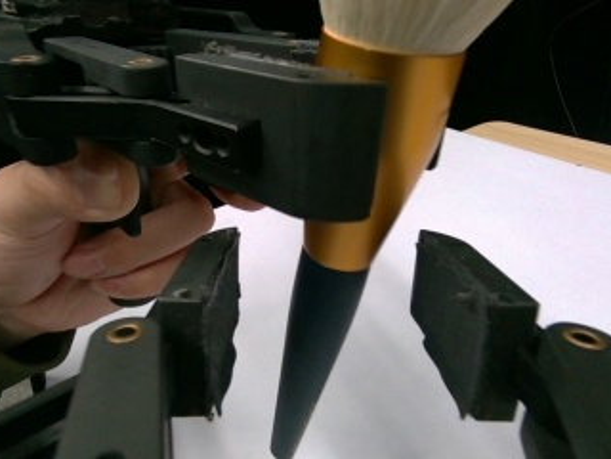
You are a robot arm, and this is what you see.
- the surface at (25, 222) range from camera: 11.7 centimetres.
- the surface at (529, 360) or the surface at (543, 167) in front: The surface at (529, 360).
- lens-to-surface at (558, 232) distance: 32.7 centimetres.
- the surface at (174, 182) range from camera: 15.8 centimetres.
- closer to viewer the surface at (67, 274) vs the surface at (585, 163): The surface at (67, 274).
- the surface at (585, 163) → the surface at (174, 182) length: 45.1 centimetres.
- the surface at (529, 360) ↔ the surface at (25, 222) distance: 13.1 centimetres.
